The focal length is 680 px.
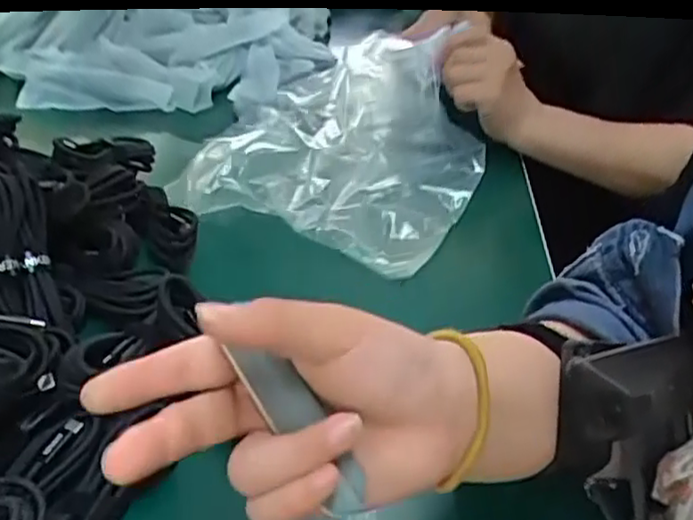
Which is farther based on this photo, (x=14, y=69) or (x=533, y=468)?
(x=14, y=69)

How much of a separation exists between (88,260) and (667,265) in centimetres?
34.7

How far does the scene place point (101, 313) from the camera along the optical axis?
422 millimetres

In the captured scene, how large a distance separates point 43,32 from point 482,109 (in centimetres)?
49.5

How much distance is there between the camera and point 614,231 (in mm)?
353

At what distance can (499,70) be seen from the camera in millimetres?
628

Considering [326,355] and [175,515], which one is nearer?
[326,355]

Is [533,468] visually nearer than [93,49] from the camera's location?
Yes

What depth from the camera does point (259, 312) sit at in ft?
0.730

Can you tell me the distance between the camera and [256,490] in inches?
9.32

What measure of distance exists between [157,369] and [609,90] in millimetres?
580

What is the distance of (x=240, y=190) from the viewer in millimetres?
564

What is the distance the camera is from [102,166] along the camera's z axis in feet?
1.565

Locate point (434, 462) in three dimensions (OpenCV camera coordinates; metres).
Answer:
(0.033, 0.077, 0.258)

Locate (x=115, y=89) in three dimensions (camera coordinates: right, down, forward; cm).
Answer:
(-25.6, -18.9, 75.3)

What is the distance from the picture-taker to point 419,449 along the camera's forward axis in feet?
0.833

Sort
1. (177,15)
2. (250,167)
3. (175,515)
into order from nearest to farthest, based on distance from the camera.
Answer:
(175,515) → (250,167) → (177,15)

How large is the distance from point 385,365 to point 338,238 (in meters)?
0.283

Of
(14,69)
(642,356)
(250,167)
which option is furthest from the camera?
(14,69)

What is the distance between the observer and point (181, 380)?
0.254 metres

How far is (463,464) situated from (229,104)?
554 millimetres

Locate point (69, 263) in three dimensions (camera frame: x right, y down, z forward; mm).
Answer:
(-181, 2, 445)

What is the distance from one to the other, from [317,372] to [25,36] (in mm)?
687
